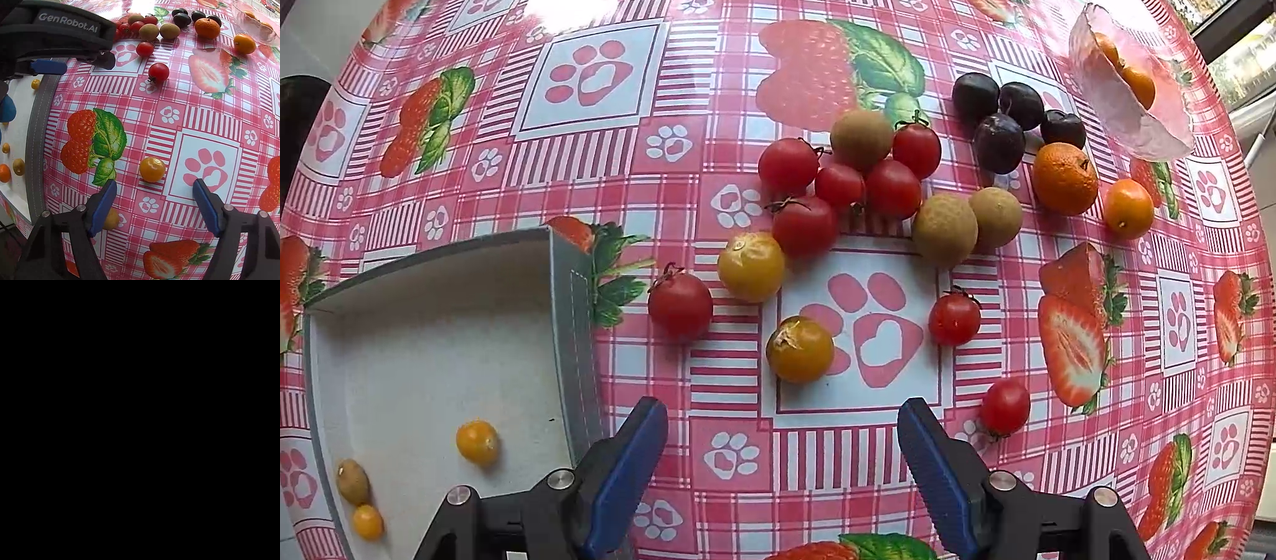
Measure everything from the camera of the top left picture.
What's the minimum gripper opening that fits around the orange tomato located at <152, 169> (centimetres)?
Side to side, the width of the orange tomato located at <152, 169> is about 2.3 cm.
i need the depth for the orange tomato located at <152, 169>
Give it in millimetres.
From where the picture was taken, the orange tomato located at <152, 169> is about 111 mm away.
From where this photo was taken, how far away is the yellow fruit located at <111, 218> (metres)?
Looking through the camera, the yellow fruit located at <111, 218> is about 0.111 m away.
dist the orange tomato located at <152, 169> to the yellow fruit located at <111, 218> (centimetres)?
From the orange tomato located at <152, 169> to the yellow fruit located at <111, 218> it is 6.5 cm.
